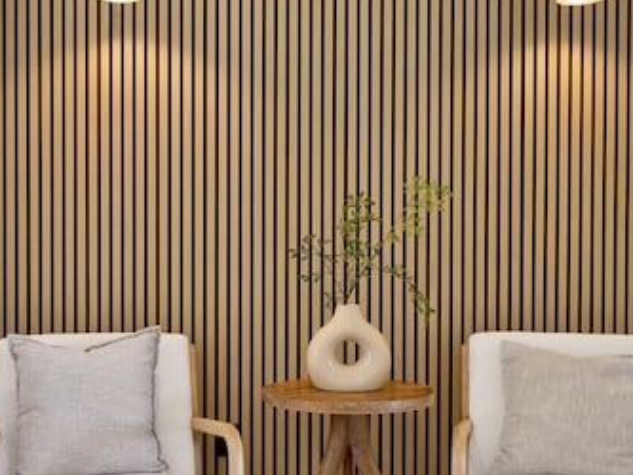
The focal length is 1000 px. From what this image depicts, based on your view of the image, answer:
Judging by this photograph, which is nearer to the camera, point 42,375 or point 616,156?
point 42,375

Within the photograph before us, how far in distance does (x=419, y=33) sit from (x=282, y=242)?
86 cm

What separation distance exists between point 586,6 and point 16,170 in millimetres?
2050

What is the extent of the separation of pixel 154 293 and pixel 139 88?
71 centimetres

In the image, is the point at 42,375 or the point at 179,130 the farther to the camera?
the point at 179,130

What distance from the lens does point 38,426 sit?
111 inches

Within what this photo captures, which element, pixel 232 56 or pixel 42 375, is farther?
pixel 232 56

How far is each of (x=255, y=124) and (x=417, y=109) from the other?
0.56 m

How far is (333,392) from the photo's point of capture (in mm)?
2995

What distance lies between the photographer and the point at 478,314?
3.50 metres

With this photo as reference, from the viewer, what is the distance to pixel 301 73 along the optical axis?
3493mm

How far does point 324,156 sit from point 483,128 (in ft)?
1.84

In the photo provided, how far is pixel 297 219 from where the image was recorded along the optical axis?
3.49 metres

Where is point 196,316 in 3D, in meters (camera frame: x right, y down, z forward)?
(-0.42, 0.27, 3.45)

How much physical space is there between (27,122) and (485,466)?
1913mm

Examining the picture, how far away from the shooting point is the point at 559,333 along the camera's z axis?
3.43m

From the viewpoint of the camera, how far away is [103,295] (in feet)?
11.3

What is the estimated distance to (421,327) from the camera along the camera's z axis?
349 centimetres

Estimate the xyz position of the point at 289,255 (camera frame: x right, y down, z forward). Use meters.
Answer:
(-0.09, 0.06, 3.47)

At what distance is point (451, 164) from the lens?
11.5 ft

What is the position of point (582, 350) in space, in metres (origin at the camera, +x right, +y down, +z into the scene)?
(0.84, 0.36, 3.19)
